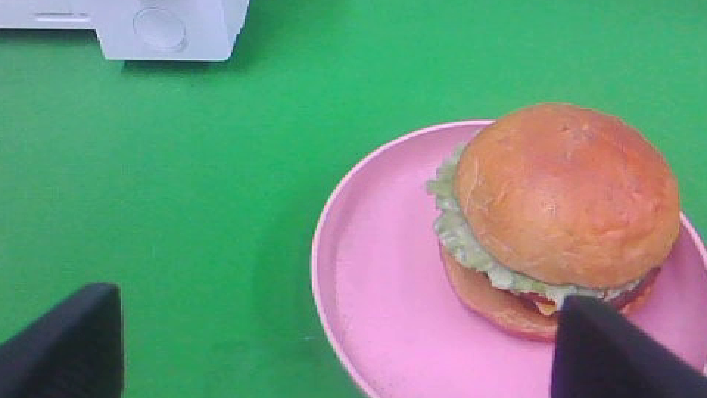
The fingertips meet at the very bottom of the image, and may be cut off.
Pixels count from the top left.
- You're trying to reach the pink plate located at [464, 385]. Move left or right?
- Right.
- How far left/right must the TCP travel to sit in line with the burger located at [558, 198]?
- Right by 8.8 cm.
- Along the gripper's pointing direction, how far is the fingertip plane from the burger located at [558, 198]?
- Around 18.3 cm.
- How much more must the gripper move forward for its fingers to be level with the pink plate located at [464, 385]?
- Around 19.2 cm.
